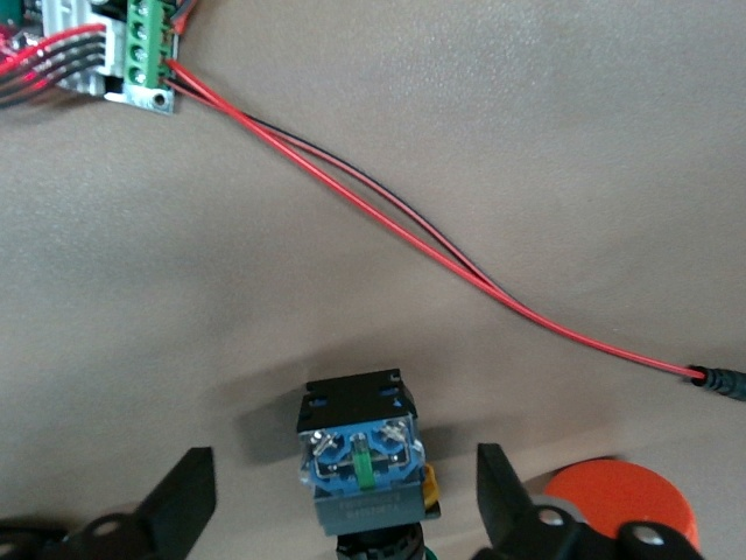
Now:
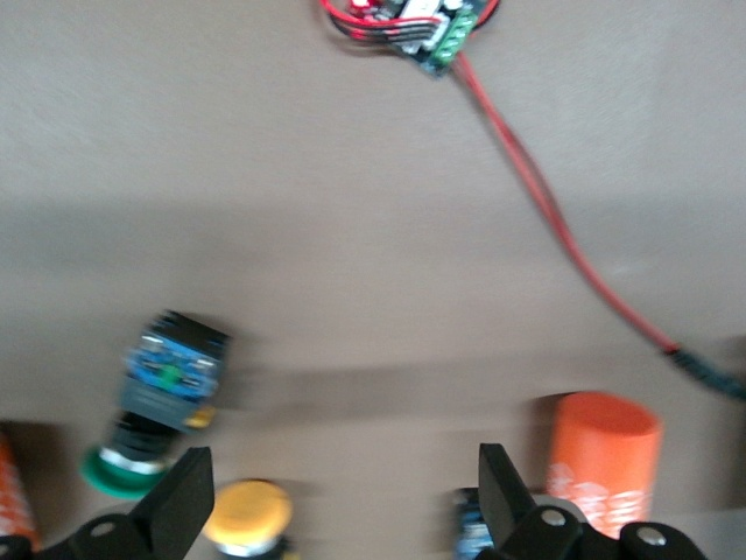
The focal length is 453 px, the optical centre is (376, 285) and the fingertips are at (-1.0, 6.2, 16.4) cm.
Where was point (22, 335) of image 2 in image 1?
out of view
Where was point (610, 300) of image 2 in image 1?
[572, 338]
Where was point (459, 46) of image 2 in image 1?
[155, 58]
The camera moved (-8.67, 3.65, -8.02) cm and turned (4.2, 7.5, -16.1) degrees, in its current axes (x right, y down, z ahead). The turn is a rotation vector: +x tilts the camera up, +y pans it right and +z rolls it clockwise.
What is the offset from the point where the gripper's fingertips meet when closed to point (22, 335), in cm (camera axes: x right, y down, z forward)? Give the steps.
Same point in image 1: out of view, so can't triangulate
Depth by eye ≈ 21.1 cm
Right of the camera ≈ -16.7 cm
Down from the camera ≈ 2.4 cm
From the fingertips = (right, down, depth) - fingertips = (-16.7, 2.4, 21.1) - (-1.0, 6.2, 16.4) = (-15.7, -3.8, 4.7) cm
Between the fingers? no
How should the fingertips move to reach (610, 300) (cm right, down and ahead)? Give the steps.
Same point in image 1: (572, 338)
Lens distortion: small
Corrected for the turn = (572, 338) rotated by (-4.2, -7.5, 16.1) degrees = (482, 412)
Parallax in x = 482 - 610 = -128 px
Pixels from centre = 482 - 376 = 106 px
Depth = (focal length × move right - pixels from centre × move ahead) / parallax = (453 × (-8.67) - 106 × (-8.02)) / (-128) = (-3927.51 - (-850.12)) / (-128) = -3077.39 / (-128) = 24.0 cm
Right of the camera = (x - centre x) × depth / focal length = (610 - 376) × 24.0 / 453 = 12.4 cm
Down from the camera = (y - centre y) × depth / focal length = (300 - 285) × 24.0 / 453 = 0.8 cm
From the fingertips = (right, down, depth) - fingertips = (12.4, 0.8, 24.0) - (-1.0, 6.2, 16.4) = (13.4, -5.4, 7.6) cm
Between the fingers? no
